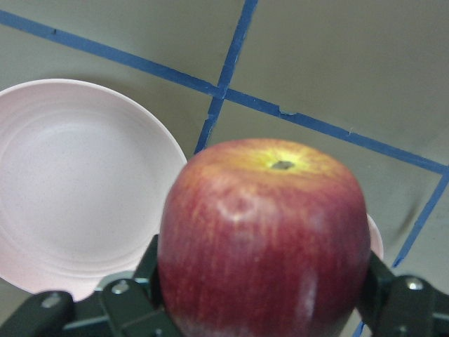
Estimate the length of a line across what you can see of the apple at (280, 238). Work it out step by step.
Real size ≈ 7.5 cm
Edge pixels: (159, 238), (369, 238)
Size in pixels = 369 - 159 = 210 px
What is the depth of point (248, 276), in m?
0.096
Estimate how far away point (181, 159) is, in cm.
27.2
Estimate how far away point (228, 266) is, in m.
0.097
